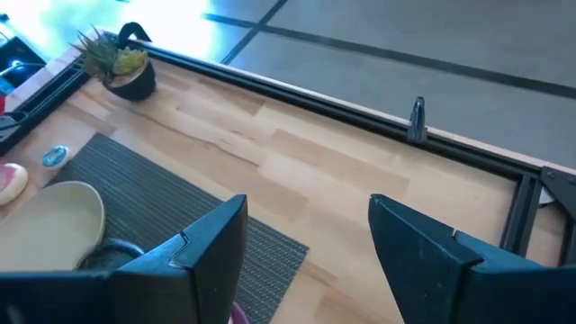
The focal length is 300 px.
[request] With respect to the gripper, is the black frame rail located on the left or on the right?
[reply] Right.
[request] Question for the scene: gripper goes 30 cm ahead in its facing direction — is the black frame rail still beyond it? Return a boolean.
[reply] False
